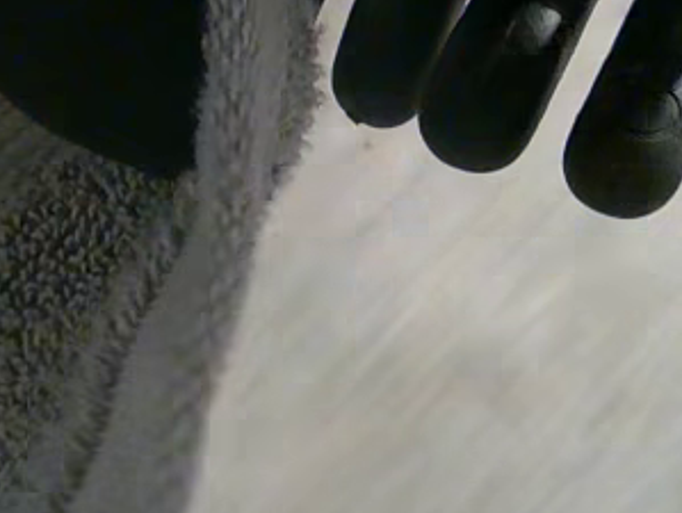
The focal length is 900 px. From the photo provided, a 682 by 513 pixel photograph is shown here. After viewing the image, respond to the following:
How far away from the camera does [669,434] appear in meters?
0.536

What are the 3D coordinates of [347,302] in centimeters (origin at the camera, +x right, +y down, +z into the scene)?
(0.4, 2.7, 54.6)

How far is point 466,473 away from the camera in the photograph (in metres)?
0.522

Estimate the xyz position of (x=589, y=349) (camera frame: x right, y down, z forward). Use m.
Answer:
(0.150, 0.056, 0.547)

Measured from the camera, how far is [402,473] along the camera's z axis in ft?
1.706

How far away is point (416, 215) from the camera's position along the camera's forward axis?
564 mm

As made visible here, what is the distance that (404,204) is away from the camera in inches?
22.24

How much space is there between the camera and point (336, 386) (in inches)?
20.90

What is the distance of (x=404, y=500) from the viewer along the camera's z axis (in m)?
0.516

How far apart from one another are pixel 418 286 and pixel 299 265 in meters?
0.073

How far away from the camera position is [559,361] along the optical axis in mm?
544

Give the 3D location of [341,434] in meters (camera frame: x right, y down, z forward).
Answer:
(0.000, 0.101, 0.524)

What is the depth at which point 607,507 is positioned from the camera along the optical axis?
523 millimetres
